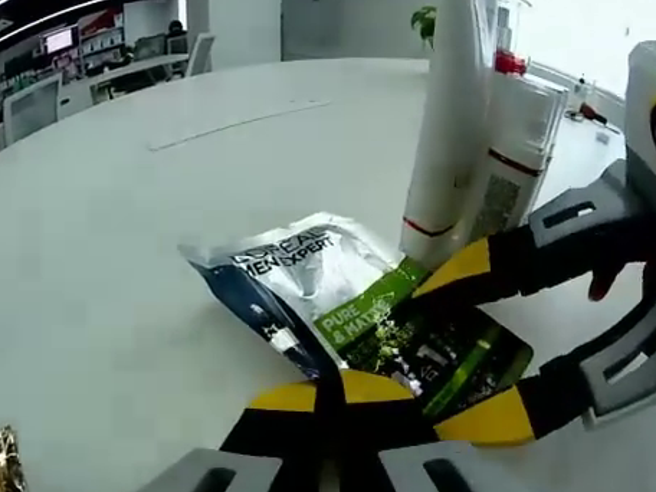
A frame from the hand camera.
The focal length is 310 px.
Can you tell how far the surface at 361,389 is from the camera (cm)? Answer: 8.6
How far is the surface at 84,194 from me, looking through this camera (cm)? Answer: 24.2
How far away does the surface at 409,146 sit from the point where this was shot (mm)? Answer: 332
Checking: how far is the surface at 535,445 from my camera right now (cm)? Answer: 9.4
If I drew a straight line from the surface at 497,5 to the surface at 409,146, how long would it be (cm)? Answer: 23.7
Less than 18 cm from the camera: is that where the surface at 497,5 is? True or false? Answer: True.
